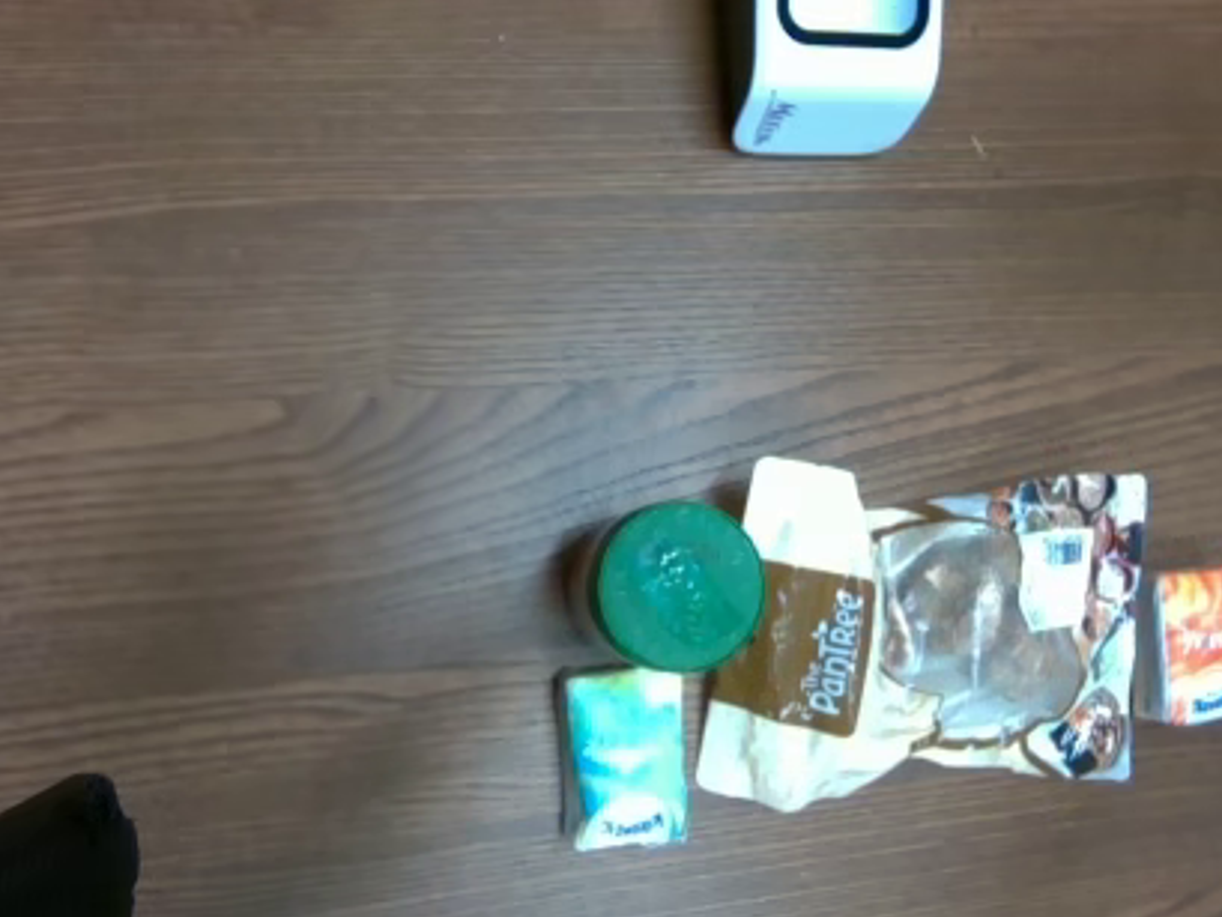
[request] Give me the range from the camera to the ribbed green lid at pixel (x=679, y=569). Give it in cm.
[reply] approximately 36.9 cm
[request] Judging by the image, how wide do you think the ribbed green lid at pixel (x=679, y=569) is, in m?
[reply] approximately 0.066 m
